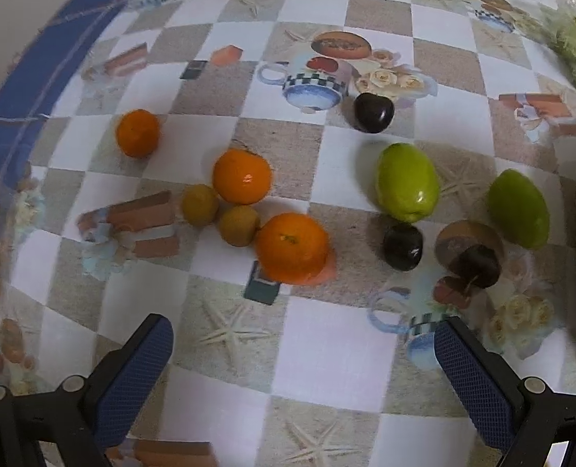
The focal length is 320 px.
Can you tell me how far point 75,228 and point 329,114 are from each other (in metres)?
0.223

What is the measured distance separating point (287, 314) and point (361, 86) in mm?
177

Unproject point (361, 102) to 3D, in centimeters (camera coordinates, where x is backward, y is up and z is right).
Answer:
(-19.7, 8.9, 4.9)

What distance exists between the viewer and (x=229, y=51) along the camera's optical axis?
0.254m

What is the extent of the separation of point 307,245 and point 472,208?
0.119m

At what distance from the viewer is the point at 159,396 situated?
6.91 inches

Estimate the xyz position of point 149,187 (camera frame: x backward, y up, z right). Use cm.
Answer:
(-22.2, 3.4, -10.5)

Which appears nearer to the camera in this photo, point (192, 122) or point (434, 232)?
point (434, 232)

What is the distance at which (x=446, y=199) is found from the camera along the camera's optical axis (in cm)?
19.2

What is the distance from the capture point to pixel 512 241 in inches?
6.97

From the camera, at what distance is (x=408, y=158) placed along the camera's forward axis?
170mm

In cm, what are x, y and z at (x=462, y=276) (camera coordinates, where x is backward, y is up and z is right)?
(-16.8, -2.7, 10.4)

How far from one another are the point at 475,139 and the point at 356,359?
0.585 ft

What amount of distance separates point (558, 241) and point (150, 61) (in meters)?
0.398

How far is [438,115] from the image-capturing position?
21.0 cm

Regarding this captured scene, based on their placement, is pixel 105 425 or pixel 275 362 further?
pixel 275 362

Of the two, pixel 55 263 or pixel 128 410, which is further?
pixel 55 263

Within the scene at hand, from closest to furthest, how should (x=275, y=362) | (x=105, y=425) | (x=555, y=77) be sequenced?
(x=105, y=425), (x=275, y=362), (x=555, y=77)

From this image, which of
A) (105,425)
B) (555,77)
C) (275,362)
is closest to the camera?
(105,425)

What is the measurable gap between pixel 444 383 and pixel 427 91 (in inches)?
8.39

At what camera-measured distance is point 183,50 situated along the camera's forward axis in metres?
0.264

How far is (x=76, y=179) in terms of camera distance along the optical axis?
0.775ft

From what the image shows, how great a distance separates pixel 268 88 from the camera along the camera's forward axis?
23.4 centimetres
